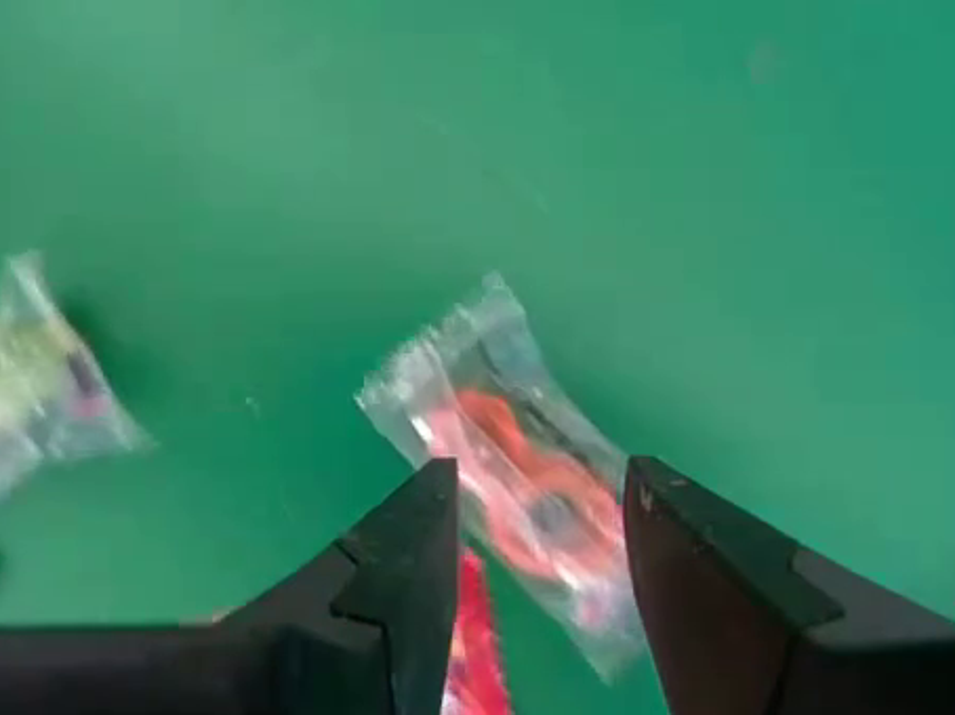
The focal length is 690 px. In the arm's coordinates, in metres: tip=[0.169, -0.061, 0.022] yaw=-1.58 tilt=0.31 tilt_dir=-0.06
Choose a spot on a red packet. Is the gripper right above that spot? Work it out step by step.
Red packet: pixel (474, 707)
Spot straight below the gripper: (529, 461)
Offset right in the picture ~ -0.011 m
Offset up in the picture ~ -0.050 m
Picture right, in the arm's axes = (cos(yaw), sin(yaw)) = (cos(-1.58), sin(-1.58)) = (-0.009, -1.000)
Picture up, in the arm's axes = (-sin(yaw), cos(yaw)) = (1.000, -0.009)
Move = offset right * picture right + offset up * picture up = -0.011 * (-0.009, -1.000) + (-0.050) * (1.000, -0.009) = (-0.050, 0.011) m
New position = tip + move = (0.169, -0.061) + (-0.050, 0.011) = (0.119, -0.050) m
Distance to move = sqrt((-0.050)**2 + 0.011**2) = 0.051 m
Lined up (within 0.02 m)? 0.051 >= 0.02, so no
